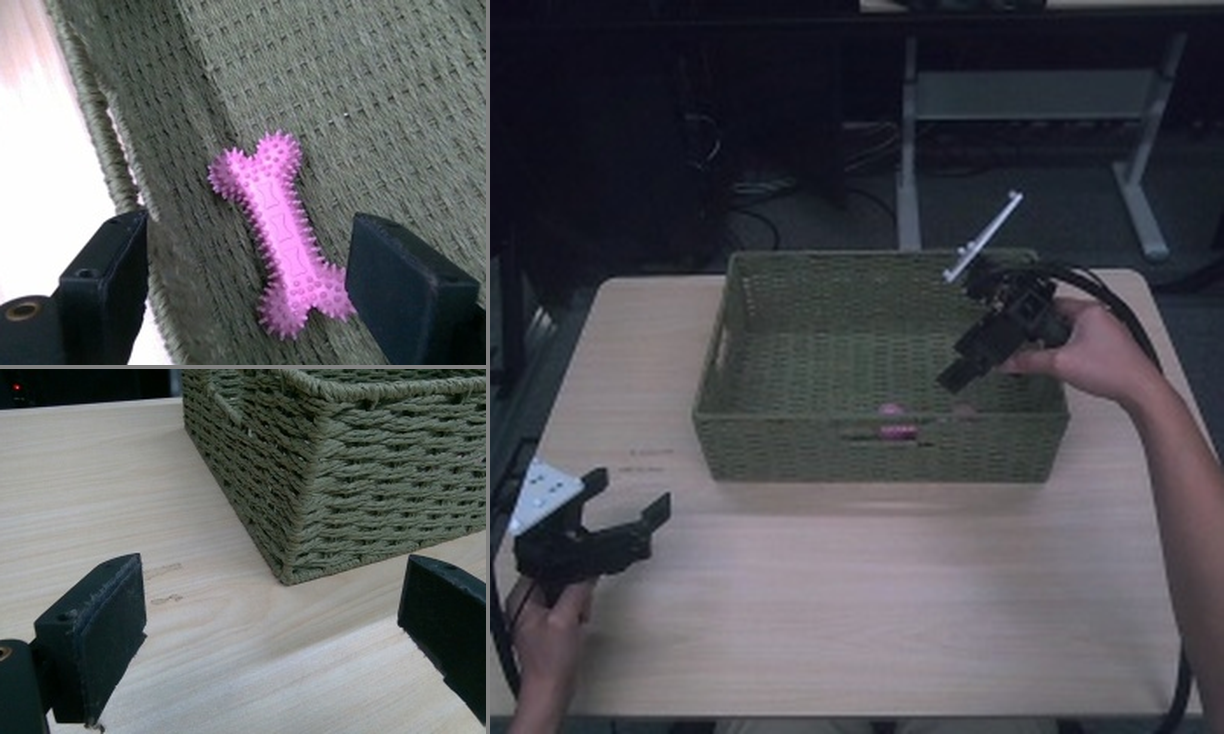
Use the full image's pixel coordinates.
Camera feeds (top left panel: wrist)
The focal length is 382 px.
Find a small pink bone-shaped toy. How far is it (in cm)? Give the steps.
Position in the image: (282, 234)
Endpoints: (252, 156), (308, 312)
Apparent size = √((308 − 252)² + (312 − 156)²) = 166 px
Physical size ≈ 9.5 cm
Distance from the camera = focal length × physical size ÷ apparent size = 382 × 9.5 ÷ 166 = 21.9 cm
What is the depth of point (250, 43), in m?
0.273
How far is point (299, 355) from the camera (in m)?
0.228
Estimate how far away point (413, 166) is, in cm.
23.9
